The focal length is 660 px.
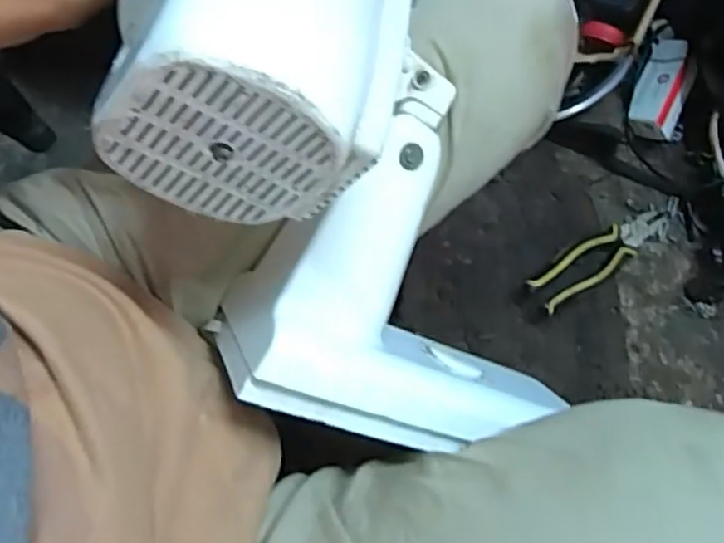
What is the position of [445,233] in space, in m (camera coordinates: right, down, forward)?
(0.093, -0.043, 0.712)

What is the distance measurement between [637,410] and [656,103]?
0.445 metres

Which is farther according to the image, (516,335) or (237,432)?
(516,335)

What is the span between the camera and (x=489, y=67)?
1.224 feet

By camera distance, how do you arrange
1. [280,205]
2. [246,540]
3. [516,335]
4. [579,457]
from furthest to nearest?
1. [516,335]
2. [246,540]
3. [579,457]
4. [280,205]

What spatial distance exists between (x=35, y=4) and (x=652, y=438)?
352 millimetres

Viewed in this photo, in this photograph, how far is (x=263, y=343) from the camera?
1.131 ft

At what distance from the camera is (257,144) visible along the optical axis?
255 millimetres

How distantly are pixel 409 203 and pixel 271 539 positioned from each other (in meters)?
0.196

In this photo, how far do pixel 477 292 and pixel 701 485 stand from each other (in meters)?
0.411

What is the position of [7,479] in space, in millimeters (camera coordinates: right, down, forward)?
(-112, 64, 245)

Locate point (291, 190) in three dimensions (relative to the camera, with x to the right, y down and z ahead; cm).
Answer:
(-2.8, -3.5, 27.8)

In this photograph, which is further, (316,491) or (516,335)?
(516,335)

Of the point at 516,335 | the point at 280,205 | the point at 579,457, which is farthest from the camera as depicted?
the point at 516,335

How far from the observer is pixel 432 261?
2.331ft

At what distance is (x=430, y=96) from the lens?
1.189 feet

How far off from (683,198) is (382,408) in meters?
0.512

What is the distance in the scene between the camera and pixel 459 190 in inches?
16.88

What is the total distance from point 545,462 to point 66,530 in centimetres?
21.1

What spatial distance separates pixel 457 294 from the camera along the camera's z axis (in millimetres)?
709

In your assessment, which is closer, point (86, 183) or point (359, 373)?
point (359, 373)

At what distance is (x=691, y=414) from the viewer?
0.340 metres

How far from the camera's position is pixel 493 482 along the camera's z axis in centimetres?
35.0
